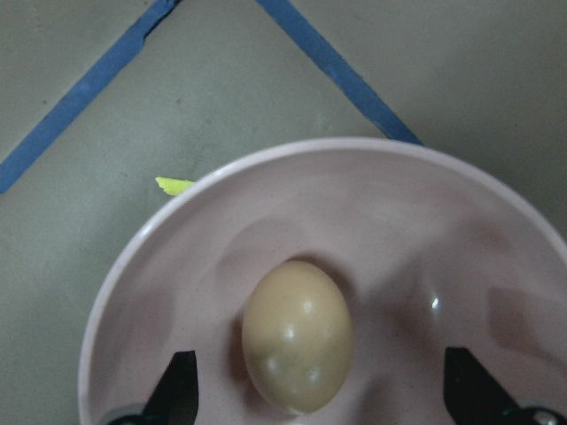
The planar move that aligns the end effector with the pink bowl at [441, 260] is 0.047 metres to the right and 0.040 metres up.
